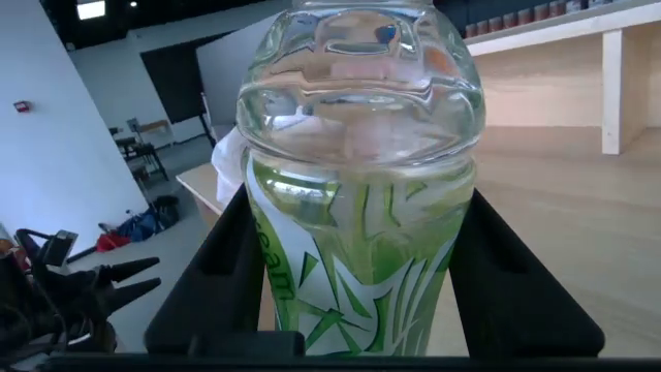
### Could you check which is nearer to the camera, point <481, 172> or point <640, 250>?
That's point <640, 250>.

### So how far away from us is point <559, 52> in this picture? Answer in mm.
Estimated at 524 mm.

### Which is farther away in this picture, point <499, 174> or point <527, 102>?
Point <527, 102> is the farther one.

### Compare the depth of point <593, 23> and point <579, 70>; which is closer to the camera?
That's point <593, 23>.

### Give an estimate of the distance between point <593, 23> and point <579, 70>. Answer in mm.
I get 134 mm.

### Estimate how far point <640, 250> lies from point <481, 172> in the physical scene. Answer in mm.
241 mm or so.

